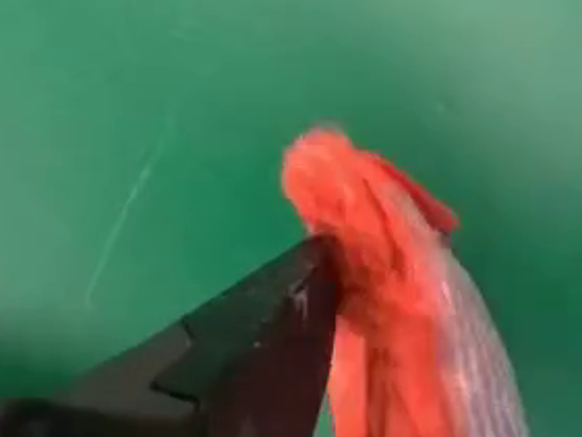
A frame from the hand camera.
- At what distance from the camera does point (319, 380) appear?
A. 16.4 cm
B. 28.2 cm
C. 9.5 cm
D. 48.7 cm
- C
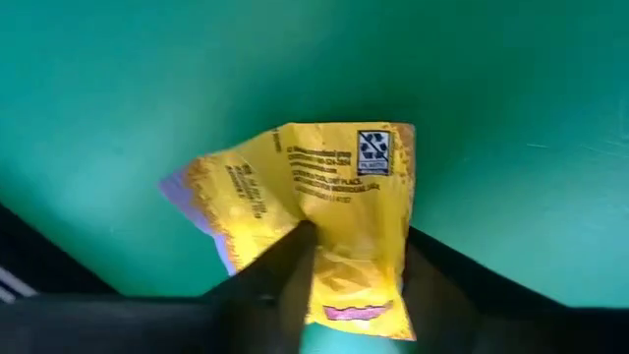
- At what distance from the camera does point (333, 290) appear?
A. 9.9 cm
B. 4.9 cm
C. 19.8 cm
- A
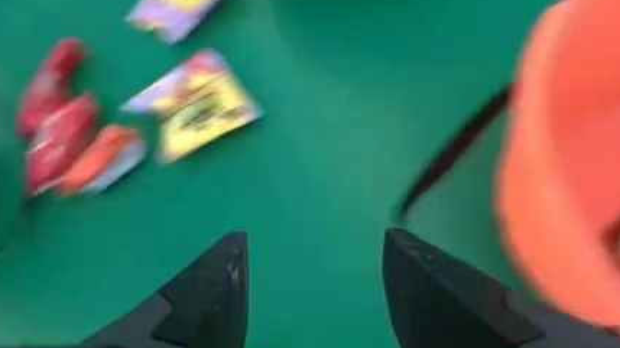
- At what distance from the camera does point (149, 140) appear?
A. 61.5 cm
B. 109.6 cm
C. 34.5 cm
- C
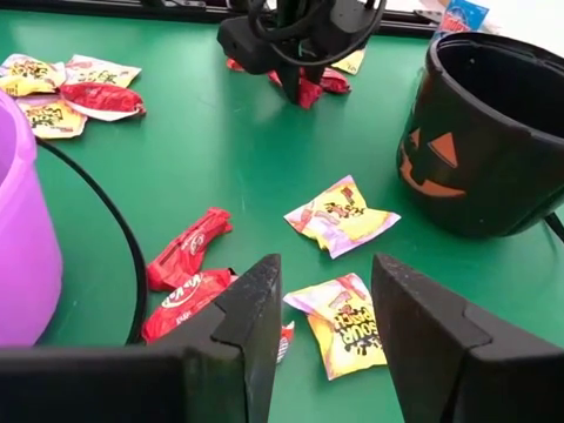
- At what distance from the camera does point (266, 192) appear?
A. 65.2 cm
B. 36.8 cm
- B
